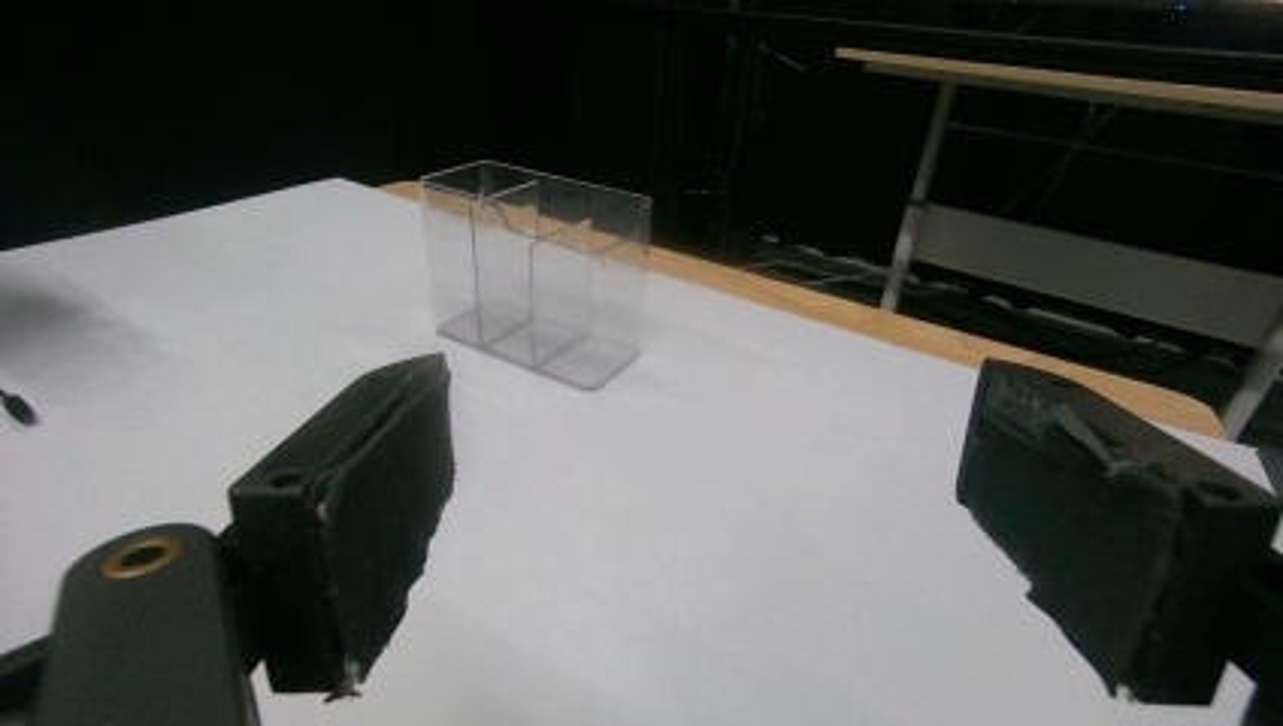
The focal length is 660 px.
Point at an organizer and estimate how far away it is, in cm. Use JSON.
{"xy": [540, 313], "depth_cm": 37.0}
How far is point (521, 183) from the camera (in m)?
0.406
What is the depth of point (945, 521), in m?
0.302
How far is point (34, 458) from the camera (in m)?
0.306
